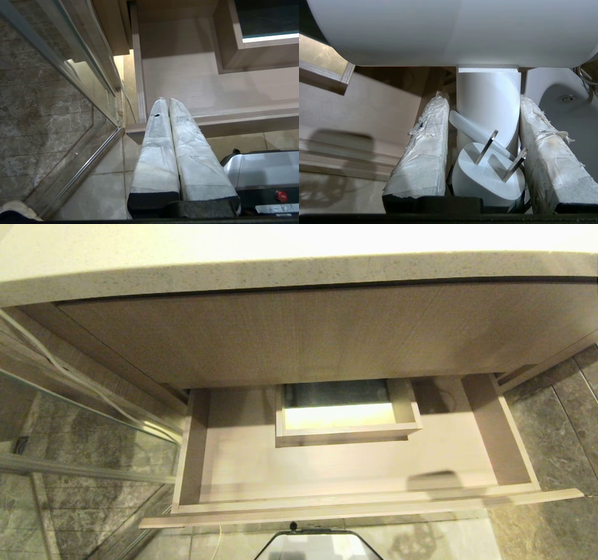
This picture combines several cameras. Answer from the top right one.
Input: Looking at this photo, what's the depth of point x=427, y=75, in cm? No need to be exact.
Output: ~79 cm
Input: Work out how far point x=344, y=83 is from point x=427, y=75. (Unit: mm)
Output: ~302 mm
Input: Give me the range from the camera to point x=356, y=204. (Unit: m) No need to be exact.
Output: ~0.75 m
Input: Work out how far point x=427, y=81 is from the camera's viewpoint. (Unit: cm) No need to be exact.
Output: ~78 cm
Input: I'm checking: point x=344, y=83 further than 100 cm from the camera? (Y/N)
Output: N
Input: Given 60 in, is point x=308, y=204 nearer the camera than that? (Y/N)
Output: Y
